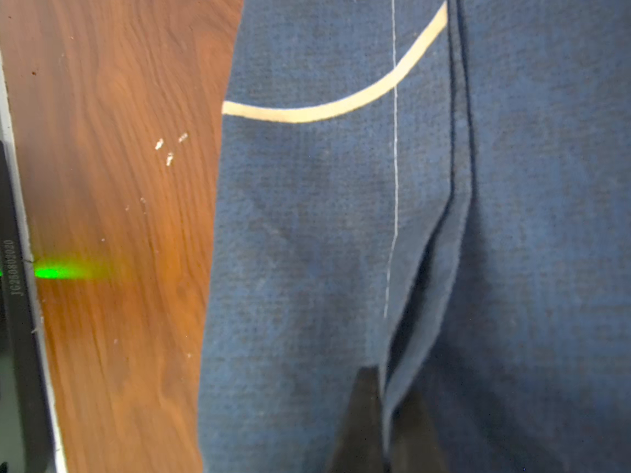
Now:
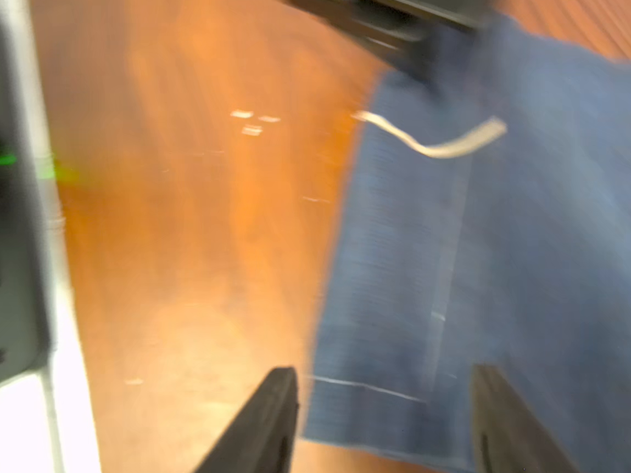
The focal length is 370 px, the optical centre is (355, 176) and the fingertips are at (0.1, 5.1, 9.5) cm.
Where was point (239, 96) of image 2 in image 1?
[153, 124]
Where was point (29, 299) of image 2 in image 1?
[19, 406]
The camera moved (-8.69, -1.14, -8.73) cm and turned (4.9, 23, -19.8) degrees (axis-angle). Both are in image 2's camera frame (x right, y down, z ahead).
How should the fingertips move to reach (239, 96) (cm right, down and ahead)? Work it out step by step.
Same point in image 1: (153, 124)
Lens distortion: small
Corrected for the turn = (153, 124) rotated by (-4.9, -23, 19.8) degrees = (-58, 22)
Disparity in x = -58 - 239 = -297 px
Pixels from centre = -58 - 355 = -413 px
Depth = (focal length * move right - pixels from centre * move ahead) / disparity = (370 * (-8.69) - (-413) * (-8.73)) / (-297) = (-3215.3 - 3605.49) / (-297) = -6820.79 / (-297) = 23.0 cm
Right of the camera: about -7.2 cm
Down from the camera: about -4.6 cm
From the fingertips = (right, down, depth) - fingertips = (-7.2, -4.6, 23.0) - (0.1, 5.1, 9.5) = (-7.3, -9.7, 13.5) cm
Between the fingers? no
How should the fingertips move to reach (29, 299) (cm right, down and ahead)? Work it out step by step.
Same point in image 1: (19, 406)
Lens distortion: small
Corrected for the turn = (19, 406) rotated by (-4.9, -23, 19.8) degrees = (-681, 389)
Disparity in x = -681 - 29 = -710 px
Pixels from centre = -681 - 355 = -1036 px
Depth = (focal length * move right - pixels from centre * move ahead) / disparity = (370 * (-8.69) - (-1036) * (-8.73)) / (-710) = (-3215.3 - 9044.28) / (-710) = -12259.58 / (-710) = 17.3 cm
Right of the camera: about -15.3 cm
Down from the camera: about 5.4 cm
From the fingertips = (right, down, depth) - fingertips = (-15.3, 5.4, 17.3) - (0.1, 5.1, 9.5) = (-15.4, 0.3, 7.8) cm
Between the fingers? no
